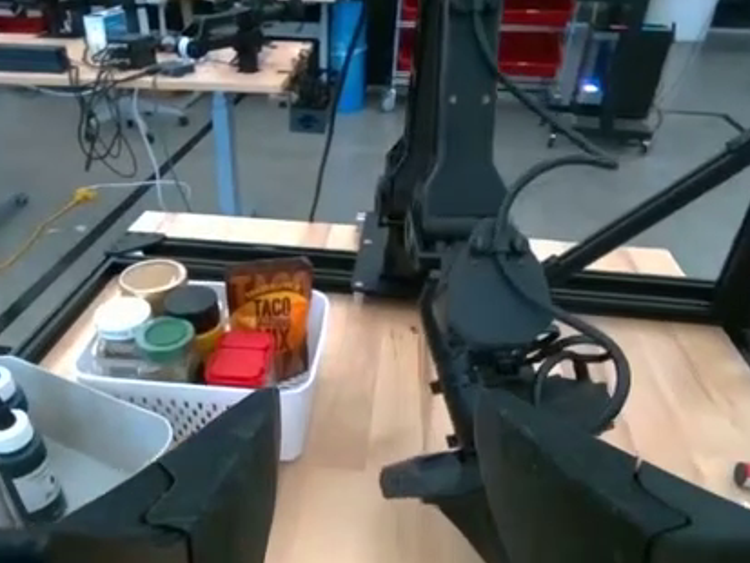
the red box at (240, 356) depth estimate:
19 inches.
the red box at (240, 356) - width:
2 inches.
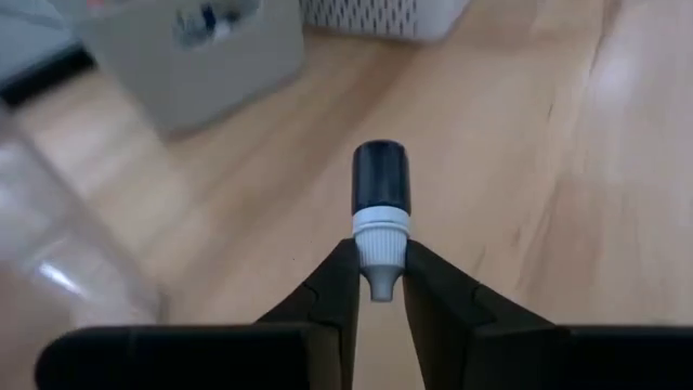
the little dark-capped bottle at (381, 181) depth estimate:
4 inches.
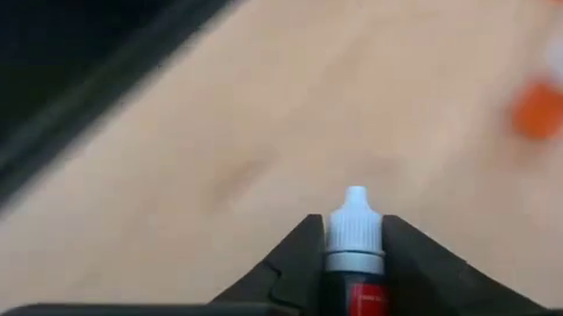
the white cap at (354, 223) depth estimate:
4 inches.
